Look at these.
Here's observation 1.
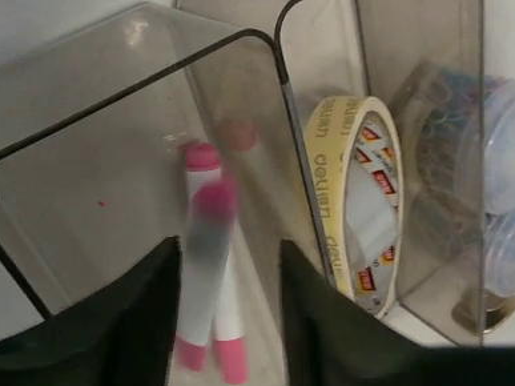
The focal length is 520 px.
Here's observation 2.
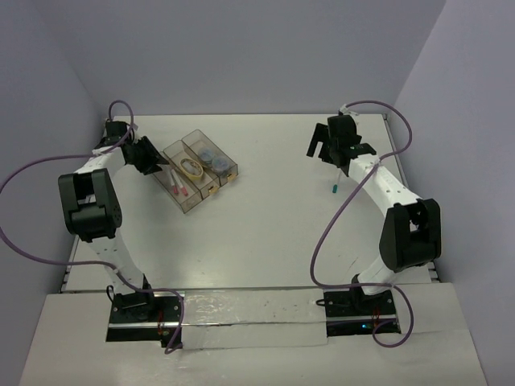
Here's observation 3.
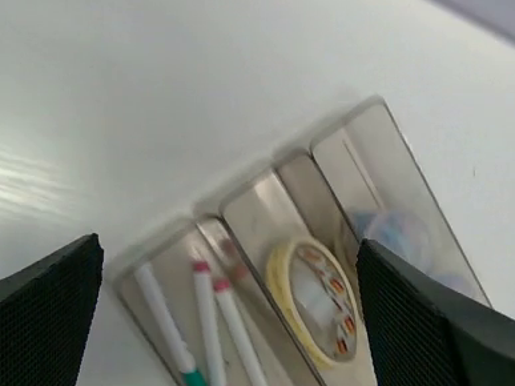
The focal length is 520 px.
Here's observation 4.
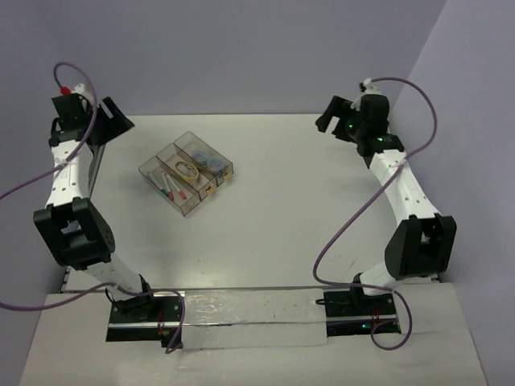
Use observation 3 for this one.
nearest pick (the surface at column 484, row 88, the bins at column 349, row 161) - The bins at column 349, row 161.
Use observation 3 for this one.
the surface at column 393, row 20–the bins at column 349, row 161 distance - 13.7cm.
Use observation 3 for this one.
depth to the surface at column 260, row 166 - 40.0cm.
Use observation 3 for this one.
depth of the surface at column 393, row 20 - 46.1cm.
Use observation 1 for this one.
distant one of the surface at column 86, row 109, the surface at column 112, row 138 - The surface at column 112, row 138.
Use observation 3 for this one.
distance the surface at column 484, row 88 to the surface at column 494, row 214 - 12.4cm.
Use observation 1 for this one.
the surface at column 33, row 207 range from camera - 16.9cm.
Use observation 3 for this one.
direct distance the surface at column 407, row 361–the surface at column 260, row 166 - 30.2cm.
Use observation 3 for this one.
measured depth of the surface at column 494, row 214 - 50.9cm.
